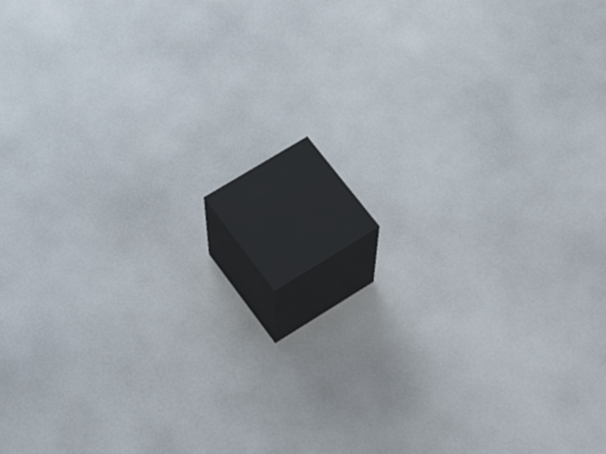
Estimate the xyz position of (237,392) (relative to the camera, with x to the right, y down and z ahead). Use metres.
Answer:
(-0.025, 0.064, 0.632)

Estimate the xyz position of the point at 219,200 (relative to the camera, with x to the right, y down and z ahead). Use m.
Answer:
(-0.031, -0.010, 0.617)

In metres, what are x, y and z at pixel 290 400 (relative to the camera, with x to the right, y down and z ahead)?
(-0.005, 0.066, 0.631)

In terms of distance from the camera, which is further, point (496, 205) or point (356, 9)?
point (356, 9)

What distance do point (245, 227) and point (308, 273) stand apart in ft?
0.096

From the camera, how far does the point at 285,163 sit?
2.050ft

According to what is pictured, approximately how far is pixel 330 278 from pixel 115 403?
0.095 m

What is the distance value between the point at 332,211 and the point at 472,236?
0.248ft

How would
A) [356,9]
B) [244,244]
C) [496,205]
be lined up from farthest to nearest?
[356,9]
[496,205]
[244,244]

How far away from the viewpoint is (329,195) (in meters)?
0.619

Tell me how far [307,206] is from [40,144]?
13.1 centimetres

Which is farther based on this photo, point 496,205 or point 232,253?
point 496,205

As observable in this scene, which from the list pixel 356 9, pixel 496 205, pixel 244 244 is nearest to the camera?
pixel 244 244

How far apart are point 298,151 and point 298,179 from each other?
0.012 metres

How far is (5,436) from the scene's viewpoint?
2.043ft

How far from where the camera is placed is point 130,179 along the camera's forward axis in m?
0.675

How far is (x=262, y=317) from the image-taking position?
0.637 m

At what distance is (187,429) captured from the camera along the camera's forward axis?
0.625m

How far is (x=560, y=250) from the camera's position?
0.662 meters

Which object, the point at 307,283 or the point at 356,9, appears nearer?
the point at 307,283

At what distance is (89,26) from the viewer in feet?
2.330

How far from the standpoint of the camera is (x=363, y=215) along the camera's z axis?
615 mm
